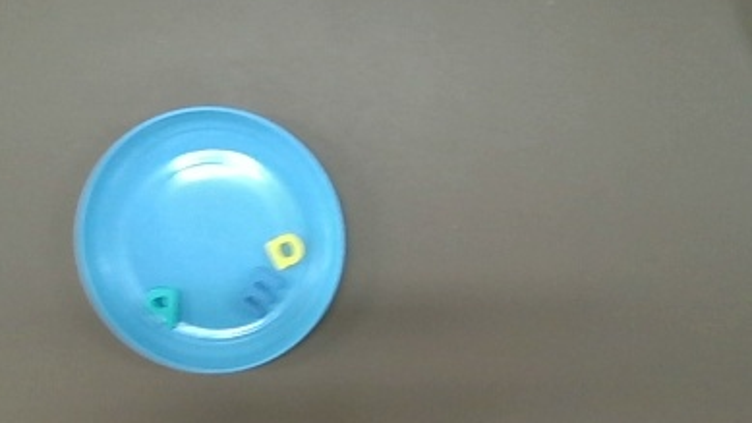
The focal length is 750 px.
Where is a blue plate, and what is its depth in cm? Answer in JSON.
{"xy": [211, 238], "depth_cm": 56.8}
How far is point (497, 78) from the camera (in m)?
0.548
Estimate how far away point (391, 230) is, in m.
0.568
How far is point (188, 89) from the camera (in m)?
0.558
